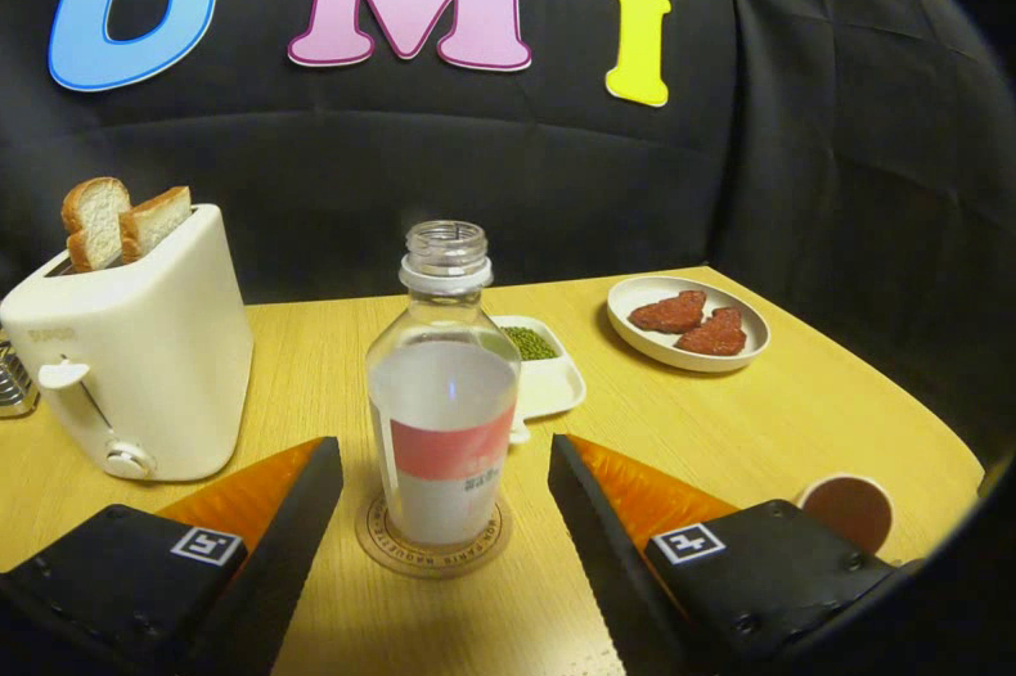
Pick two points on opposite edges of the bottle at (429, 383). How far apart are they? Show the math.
Actual size ≈ 5.1 cm
Edges: (370, 390), (517, 375)
Size in pixels = √((517 - 370)² + (390 - 375)²) = 148 px
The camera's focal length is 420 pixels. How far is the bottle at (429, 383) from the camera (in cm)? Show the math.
Depth = focal length · actual size / size in pixels = 420 · 5.1 / 148 = 14.5 cm
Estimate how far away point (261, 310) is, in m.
0.476
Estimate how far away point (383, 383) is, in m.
0.138
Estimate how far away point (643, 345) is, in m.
0.393
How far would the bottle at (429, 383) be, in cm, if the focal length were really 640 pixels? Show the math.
Depth = focal length · actual size / size in pixels = 640 · 5.1 / 148 = 22.1 cm
